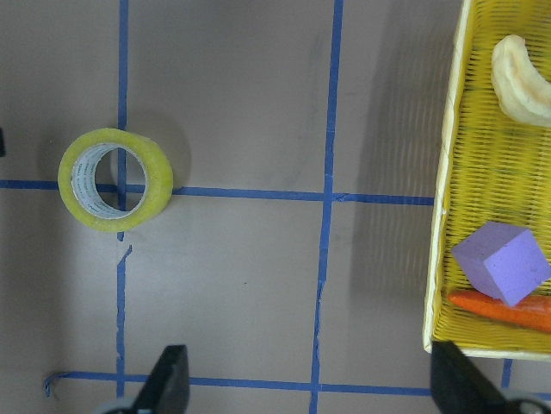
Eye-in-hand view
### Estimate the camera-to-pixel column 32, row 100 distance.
464 millimetres

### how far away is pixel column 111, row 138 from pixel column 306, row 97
218 millimetres

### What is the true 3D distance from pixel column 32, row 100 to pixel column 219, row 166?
230 millimetres

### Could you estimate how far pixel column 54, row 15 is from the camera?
450 millimetres

